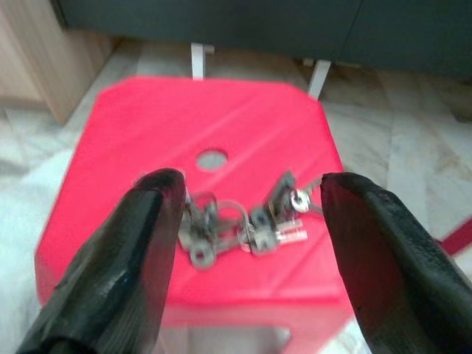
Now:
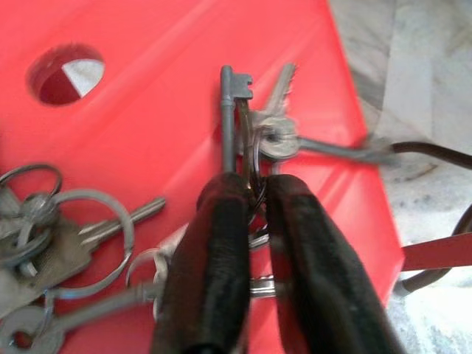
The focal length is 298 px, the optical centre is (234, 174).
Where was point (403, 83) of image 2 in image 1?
[401, 190]
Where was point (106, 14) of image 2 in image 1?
[227, 128]
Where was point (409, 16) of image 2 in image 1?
[403, 142]
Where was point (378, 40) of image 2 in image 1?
[379, 157]
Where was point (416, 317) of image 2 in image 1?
out of view
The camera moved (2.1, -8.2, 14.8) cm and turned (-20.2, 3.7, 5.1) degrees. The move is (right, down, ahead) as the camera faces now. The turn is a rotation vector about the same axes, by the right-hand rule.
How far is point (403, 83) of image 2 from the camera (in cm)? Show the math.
In image 1: (401, 190)
Lens distortion: small
Corrected for the turn = (401, 190) rotated by (20.2, -3.7, -5.1) degrees = (380, 69)
Shift in x = 380 - 403 = -23 px
Pixels from centre = 380 - 234 = 146 px
Depth = (focal length * move right - pixels from centre * move ahead) / shift = (298 * 2.1 - 146 * 14.8) / (-23) = (625.8 - 2160.8) / (-23) = -1535 / (-23) = 66.7 cm
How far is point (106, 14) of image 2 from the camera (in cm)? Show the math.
In image 1: (227, 128)
Lens distortion: small
Corrected for the turn = (227, 128) rotated by (20.2, -3.7, -5.1) degrees = (196, 11)
Shift in x = 196 - 106 = 90 px
Pixels from centre = 196 - 234 = -38 px
Depth = (focal length * move right - pixels from centre * move ahead) / shift = (298 * 2.1 - (-38) * 14.8) / 90 = (625.8 - (-562.4)) / 90 = 1188.2 / 90 = 13.2 cm
